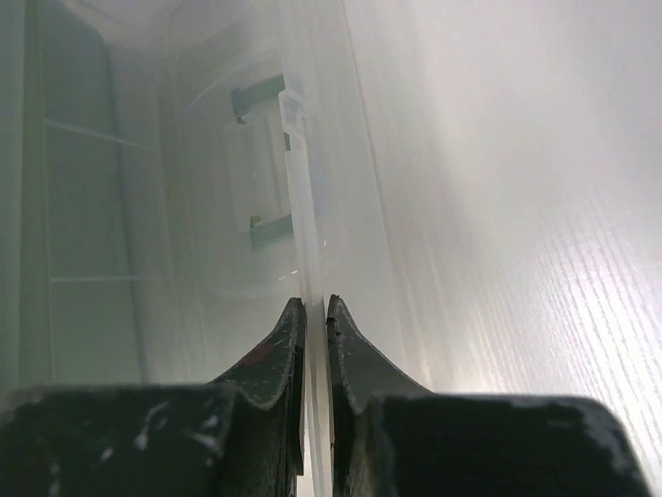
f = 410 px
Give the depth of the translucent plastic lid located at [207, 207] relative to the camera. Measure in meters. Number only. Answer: 0.332
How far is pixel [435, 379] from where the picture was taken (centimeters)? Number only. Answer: 25.8
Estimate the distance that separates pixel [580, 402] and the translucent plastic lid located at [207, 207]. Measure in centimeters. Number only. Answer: 32.6
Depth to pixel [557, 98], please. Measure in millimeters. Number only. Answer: 238
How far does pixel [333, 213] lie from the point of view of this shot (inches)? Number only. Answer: 11.3
